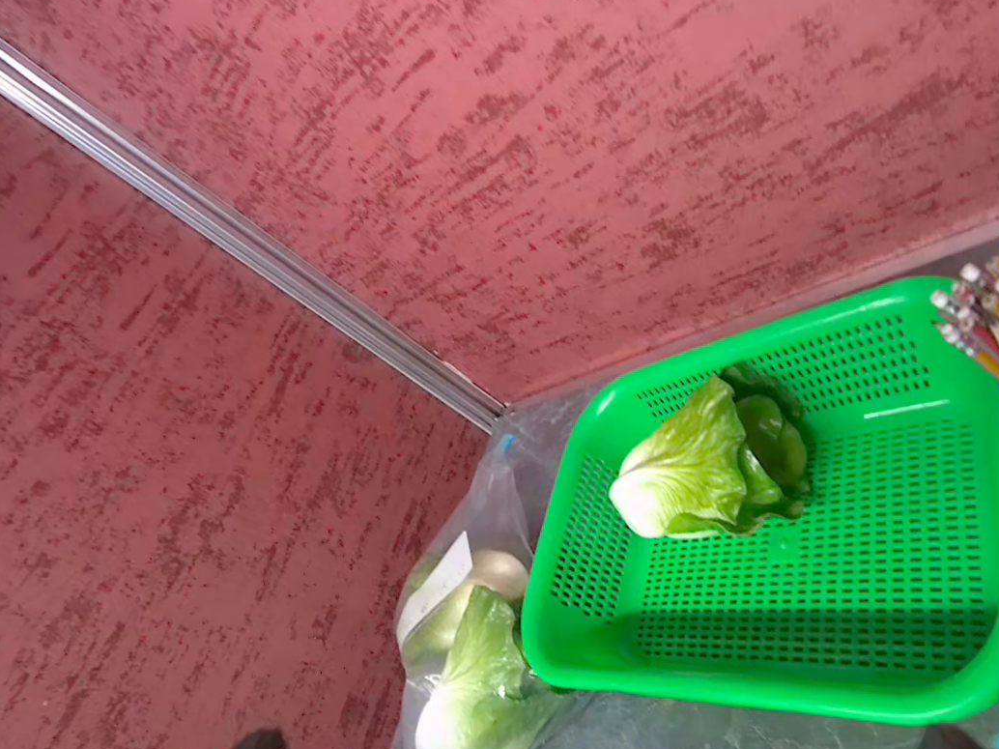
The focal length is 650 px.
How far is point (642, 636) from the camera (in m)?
0.57
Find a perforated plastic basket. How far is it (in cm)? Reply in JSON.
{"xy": [868, 614], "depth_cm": 44.7}
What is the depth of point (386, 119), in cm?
61.1
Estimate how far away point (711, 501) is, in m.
0.49
